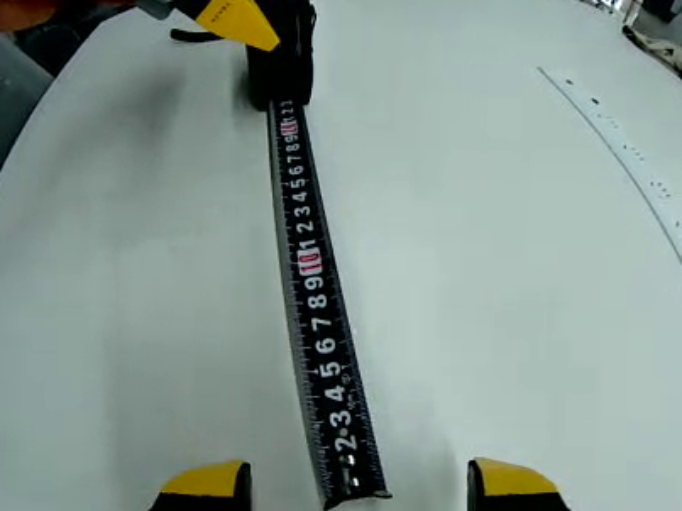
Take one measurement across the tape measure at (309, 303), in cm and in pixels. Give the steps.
Real size ≈ 2.6 cm
Edge pixels: (287, 309), (343, 296)
Size in pixels = sqrt((343 - 287)^2 + (309 - 296)^2) = 57 px
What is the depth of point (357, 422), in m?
0.13
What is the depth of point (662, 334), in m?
0.17
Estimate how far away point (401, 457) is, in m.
0.14
